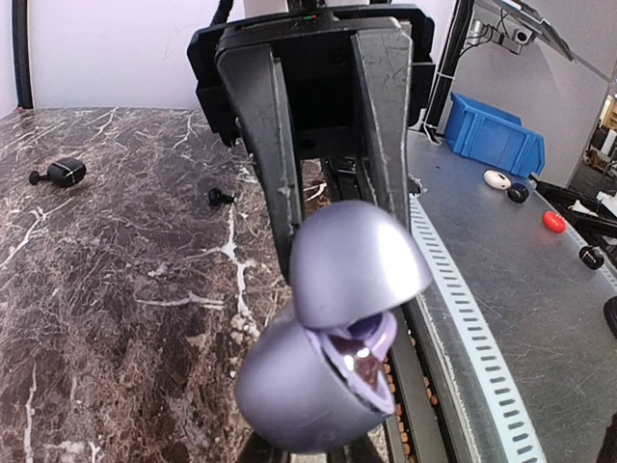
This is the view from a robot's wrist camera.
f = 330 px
**Left of the end effector or right of it, where's the small black earbud at (217, 198)?**
Left.

**Is the small black earbud at (217, 198) still farther away than 12 centimetres along the line the tool tip is pointing? Reply YES or NO.**
YES.

